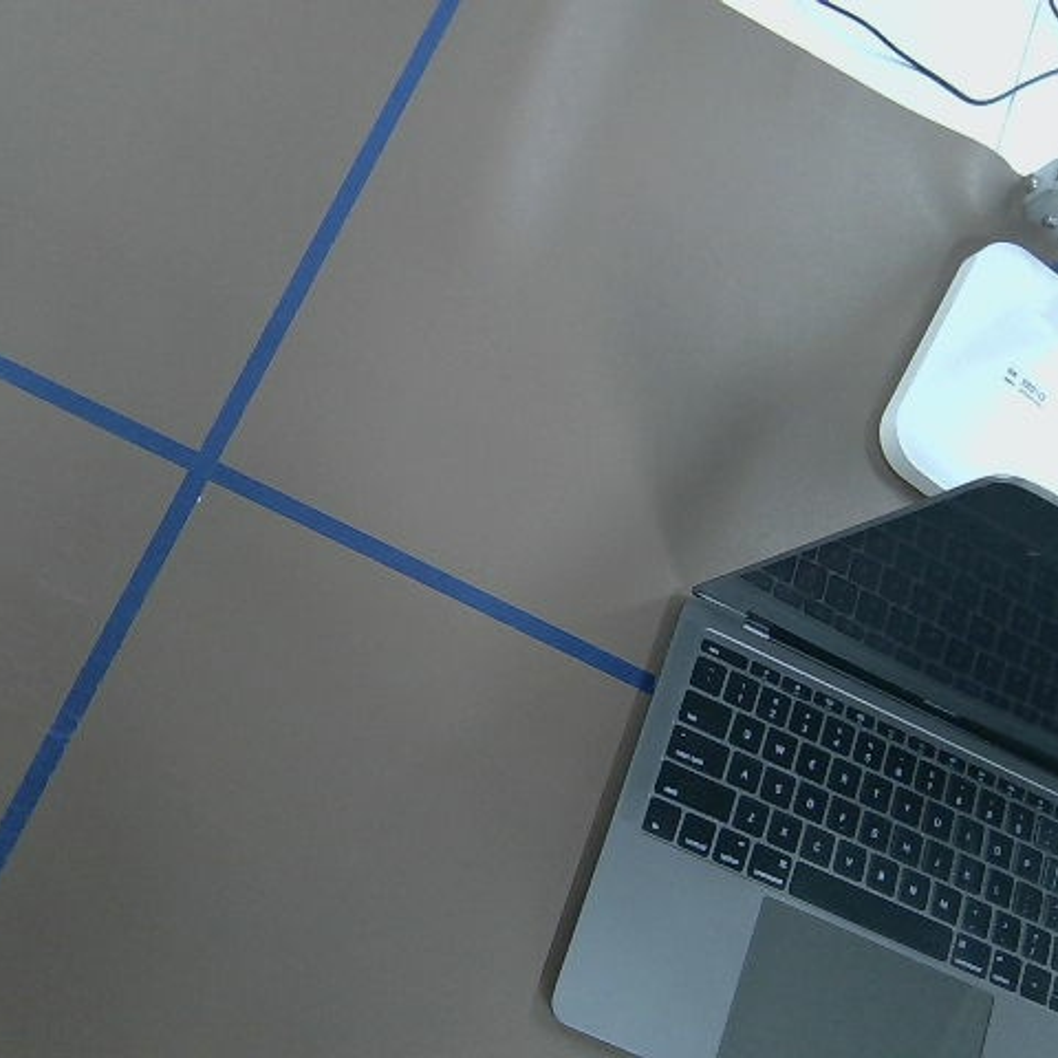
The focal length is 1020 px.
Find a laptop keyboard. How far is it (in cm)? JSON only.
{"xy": [787, 783], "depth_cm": 51.1}
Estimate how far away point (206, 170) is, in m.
0.52
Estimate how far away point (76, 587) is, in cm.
46.3
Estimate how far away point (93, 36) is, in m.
0.52
